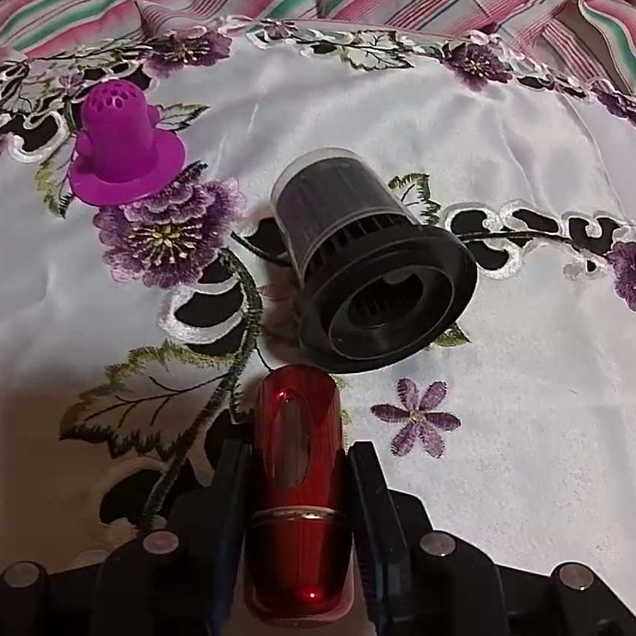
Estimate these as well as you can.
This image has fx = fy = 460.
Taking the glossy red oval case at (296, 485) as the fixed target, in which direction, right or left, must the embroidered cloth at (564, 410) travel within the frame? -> left
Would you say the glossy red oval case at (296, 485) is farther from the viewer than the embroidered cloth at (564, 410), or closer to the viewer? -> closer
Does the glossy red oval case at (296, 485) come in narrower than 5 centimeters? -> yes
